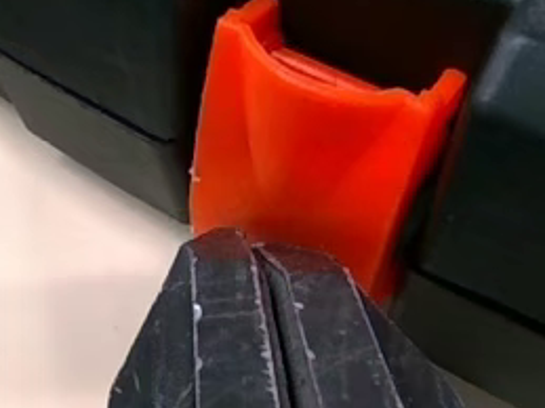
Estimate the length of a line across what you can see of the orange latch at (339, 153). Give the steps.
Physical size ~ 2.9 cm
Endpoints: (201, 100), (423, 186)
Size in pixels = sqrt((423 - 201)**2 + (186 - 100)**2) = 238 px
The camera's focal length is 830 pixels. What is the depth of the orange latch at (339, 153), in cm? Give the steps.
Depth = focal length * physical size / size in pixels = 830 * 2.9 / 238 = 10.1 cm
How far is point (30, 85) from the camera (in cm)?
13.8
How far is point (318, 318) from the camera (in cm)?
7.6
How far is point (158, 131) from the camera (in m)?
0.12
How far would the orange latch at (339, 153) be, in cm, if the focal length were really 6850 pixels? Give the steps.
Depth = focal length * physical size / size in pixels = 6850 * 2.9 / 238 = 83.5 cm
